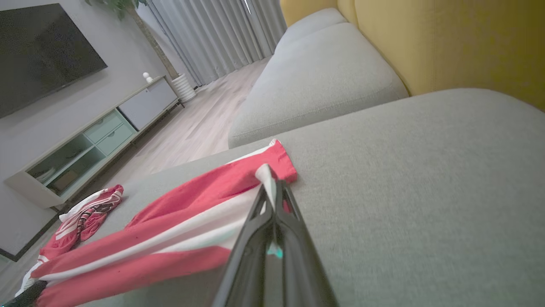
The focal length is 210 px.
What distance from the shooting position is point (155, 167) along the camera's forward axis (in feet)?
5.731

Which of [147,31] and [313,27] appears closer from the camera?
[313,27]

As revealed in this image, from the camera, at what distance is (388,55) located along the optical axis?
0.675m

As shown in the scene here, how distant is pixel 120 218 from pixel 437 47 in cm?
78.8

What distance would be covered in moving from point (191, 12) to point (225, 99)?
1.933 metres

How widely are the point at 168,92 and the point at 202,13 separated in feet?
4.780

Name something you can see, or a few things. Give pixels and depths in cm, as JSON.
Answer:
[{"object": "low TV cabinet", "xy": [84, 136], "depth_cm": 185.6}]

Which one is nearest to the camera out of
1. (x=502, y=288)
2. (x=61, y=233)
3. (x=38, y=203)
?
(x=502, y=288)

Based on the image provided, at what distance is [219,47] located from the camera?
3486 mm

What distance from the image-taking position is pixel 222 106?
2293 millimetres

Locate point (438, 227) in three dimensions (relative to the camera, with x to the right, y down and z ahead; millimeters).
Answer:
(163, 56, 202)

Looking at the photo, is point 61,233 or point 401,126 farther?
point 61,233

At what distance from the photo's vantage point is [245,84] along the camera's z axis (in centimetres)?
261.2

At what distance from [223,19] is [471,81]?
146.67 inches

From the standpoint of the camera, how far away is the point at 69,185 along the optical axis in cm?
181.7

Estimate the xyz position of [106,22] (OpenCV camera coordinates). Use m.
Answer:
(-2.102, -1.871, 2.540)

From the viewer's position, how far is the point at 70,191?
1.718 meters

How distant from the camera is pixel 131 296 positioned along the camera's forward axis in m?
0.292
